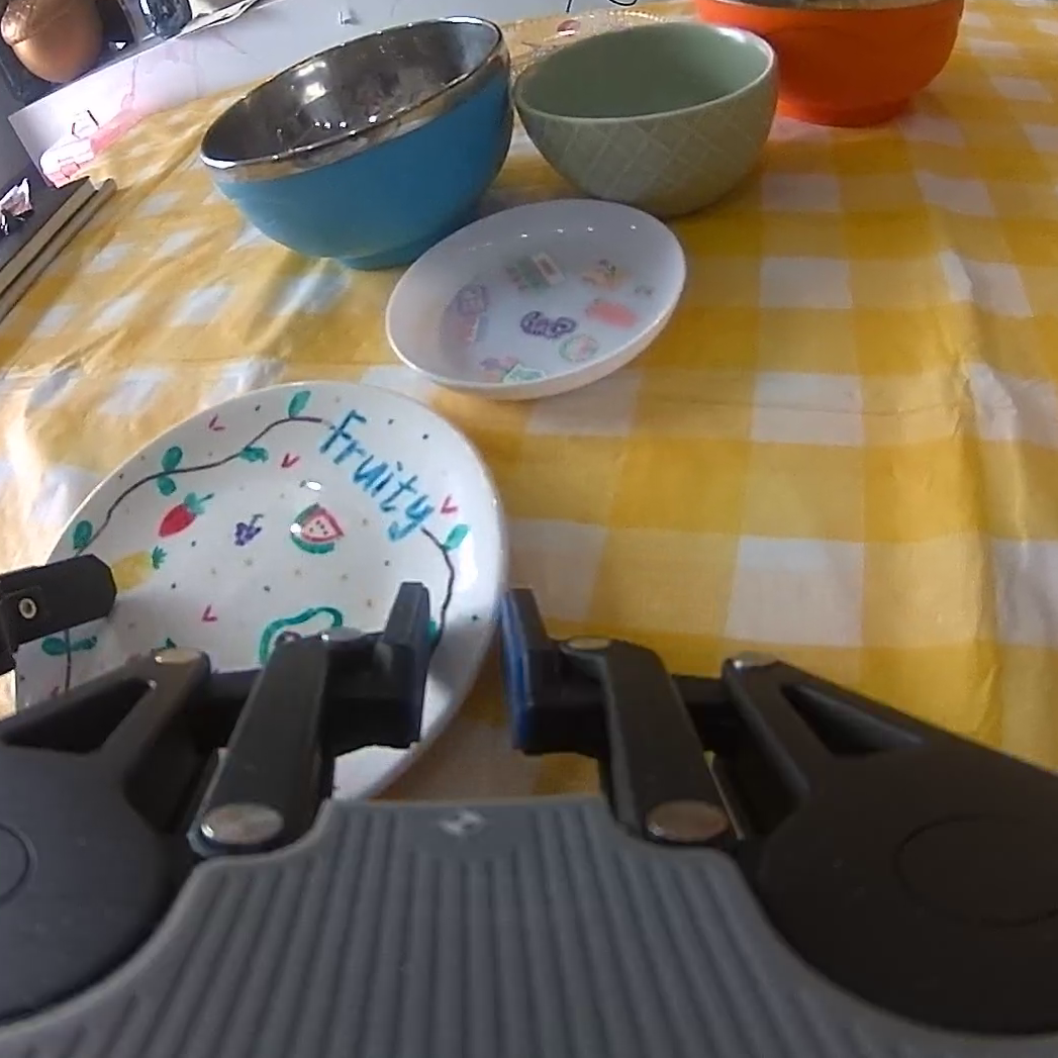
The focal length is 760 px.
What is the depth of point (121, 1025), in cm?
3.2
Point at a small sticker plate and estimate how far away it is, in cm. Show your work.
Position in the image: (540, 301)
Opposite edges: (386, 335), (688, 265)
Size in the image = √((688 - 386)² + (335 - 265)²) = 310 px
True size ≈ 9.4 cm
Distance = focal length · true size / size in the image = 760 · 9.4 / 310 = 23.0 cm
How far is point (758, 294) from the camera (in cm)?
21.2
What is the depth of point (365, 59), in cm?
30.1
